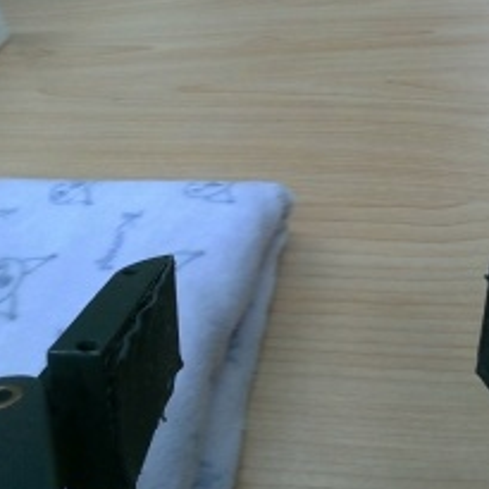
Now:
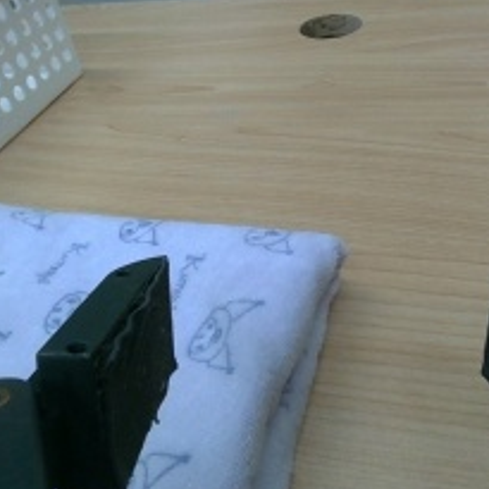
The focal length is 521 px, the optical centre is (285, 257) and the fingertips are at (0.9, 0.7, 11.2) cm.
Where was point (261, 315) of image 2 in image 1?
[201, 265]
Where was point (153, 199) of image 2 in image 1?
[89, 161]
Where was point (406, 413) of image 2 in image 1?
[361, 362]
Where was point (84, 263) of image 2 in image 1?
[12, 228]
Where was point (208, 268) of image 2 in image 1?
[146, 224]
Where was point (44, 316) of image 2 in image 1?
out of view
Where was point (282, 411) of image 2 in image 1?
[230, 366]
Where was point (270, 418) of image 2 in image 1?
[215, 372]
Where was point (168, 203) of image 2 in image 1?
[104, 165]
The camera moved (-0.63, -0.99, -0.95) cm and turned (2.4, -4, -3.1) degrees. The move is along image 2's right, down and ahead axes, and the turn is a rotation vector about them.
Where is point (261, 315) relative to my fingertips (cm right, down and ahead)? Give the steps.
Same point in image 1: (201, 265)
Lens distortion: small
Corrected for the turn = (201, 265) rotated by (-2.4, 4, 3.1) degrees = (237, 283)
Disparity in y = 283 - 315 = -32 px
Pixels from centre = 283 - 257 = 26 px
Depth = (focal length · move down - pixels from centre · move ahead) / disparity = (521 · (-0.99) - 26 · (-0.95)) / (-32) = (-515.79 - (-24.7)) / (-32) = -491.09 / (-32) = 15.3 cm
Right of the camera = (x - centre x) · depth / focal length = (261 - 285) · 15.3 / 521 = -0.7 cm
Down from the camera = (y - centre y) · depth / focal length = (315 - 257) · 15.3 / 521 = 1.7 cm
Offset = (right, down, depth) - fingertips = (-0.7, 1.7, 15.3) - (0.9, 0.7, 11.2) = (-1.6, 1.0, 4.1) cm
Is that point where the fingertips would close? no
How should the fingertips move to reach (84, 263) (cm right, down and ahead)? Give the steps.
Same point in image 1: (12, 228)
Lens distortion: small
Corrected for the turn = (12, 228) rotated by (-2.4, 4, 3.1) degrees = (59, 237)
Disparity in y = 237 - 263 = -26 px
Pixels from centre = 237 - 257 = -20 px
Depth = (focal length · move down - pixels from centre · move ahead) / disparity = (521 · (-0.99) - (-20) · (-0.95)) / (-26) = (-515.79 - 19) / (-26) = -534.79 / (-26) = 20.6 cm
Right of the camera = (x - centre x) · depth / focal length = (84 - 285) · 20.6 / 521 = -7.9 cm
Down from the camera = (y - centre y) · depth / focal length = (263 - 257) · 20.6 / 521 = 0.2 cm
Offset = (right, down, depth) - fingertips = (-7.9, 0.2, 20.6) - (0.9, 0.7, 11.2) = (-8.8, -0.5, 9.4) cm
Is that point where the fingertips would close? no
